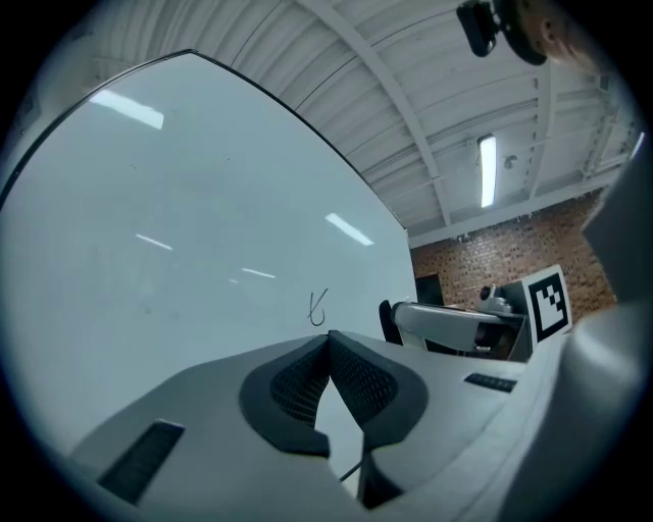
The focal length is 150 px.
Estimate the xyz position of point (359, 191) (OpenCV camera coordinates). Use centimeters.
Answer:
(10.0, -22.0, 45.3)

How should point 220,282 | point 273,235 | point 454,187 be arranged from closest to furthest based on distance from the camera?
point 220,282 < point 273,235 < point 454,187

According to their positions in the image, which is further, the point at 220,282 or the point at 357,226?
the point at 357,226

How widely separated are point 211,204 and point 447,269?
2.739 m

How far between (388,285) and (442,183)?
6.554ft

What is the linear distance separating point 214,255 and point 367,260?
0.325 meters

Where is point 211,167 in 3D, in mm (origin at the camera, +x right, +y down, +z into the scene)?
(-146, -118, 149)

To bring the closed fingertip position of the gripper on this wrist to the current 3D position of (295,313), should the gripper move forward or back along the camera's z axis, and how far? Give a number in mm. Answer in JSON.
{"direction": "forward", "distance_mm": 88}

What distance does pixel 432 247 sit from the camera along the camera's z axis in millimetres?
2264

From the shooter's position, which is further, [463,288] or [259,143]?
[463,288]

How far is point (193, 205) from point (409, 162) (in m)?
1.945

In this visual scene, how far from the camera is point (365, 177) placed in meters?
1.663

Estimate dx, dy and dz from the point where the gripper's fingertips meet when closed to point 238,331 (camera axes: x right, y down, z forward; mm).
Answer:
(-103, 22, 31)

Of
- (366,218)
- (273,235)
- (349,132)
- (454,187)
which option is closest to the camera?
(273,235)

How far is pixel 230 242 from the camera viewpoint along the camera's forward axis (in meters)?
0.157

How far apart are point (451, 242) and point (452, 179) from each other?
3.299 ft

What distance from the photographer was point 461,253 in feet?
6.318

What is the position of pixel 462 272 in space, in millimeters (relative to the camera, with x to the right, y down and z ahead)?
(2006, 175, 1859)

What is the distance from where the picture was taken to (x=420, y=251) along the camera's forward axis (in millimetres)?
2385

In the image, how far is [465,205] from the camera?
1840mm

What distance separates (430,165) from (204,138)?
181.8 cm

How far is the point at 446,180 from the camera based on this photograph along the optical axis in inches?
60.13

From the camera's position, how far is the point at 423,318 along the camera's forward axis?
0.362 feet

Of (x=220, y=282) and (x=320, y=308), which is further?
(x=320, y=308)

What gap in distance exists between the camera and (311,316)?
0.216m

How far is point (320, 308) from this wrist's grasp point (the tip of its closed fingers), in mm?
126

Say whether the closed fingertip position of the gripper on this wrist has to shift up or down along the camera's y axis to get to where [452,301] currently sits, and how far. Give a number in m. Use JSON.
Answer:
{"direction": "down", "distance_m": 0.541}
